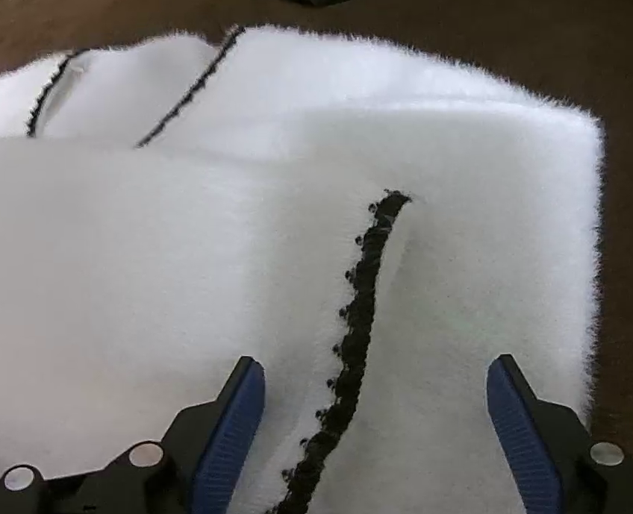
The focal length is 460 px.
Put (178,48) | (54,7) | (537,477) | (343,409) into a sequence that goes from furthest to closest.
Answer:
(54,7), (178,48), (343,409), (537,477)

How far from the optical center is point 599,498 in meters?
0.058

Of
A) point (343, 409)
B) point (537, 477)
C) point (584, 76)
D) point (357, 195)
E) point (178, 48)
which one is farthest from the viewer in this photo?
point (178, 48)

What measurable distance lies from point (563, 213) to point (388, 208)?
2.46 inches

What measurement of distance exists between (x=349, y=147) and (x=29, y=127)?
22.5 cm

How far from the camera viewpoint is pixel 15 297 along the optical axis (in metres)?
0.164

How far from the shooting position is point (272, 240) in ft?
0.478

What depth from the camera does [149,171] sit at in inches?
7.03

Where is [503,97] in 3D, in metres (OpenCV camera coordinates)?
(0.076, -0.066, 0.170)

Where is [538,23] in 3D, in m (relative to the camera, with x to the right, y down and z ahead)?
(0.144, -0.157, 0.253)

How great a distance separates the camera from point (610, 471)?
6.1 centimetres

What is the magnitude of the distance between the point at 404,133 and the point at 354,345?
8.5cm

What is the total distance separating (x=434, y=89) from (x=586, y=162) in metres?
0.071

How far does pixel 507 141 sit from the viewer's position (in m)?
0.157

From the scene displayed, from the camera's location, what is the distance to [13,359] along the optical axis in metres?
0.150

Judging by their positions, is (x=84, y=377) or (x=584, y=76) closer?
(x=84, y=377)

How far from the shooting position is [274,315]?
0.136m

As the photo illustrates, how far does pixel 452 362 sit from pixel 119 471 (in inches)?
3.65

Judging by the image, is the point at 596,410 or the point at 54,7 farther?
the point at 54,7

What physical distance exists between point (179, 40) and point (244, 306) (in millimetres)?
208

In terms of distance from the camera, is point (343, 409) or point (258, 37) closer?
point (343, 409)

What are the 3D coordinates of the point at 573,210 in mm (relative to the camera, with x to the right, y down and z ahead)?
(90, -16, 143)

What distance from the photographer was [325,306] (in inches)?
5.23
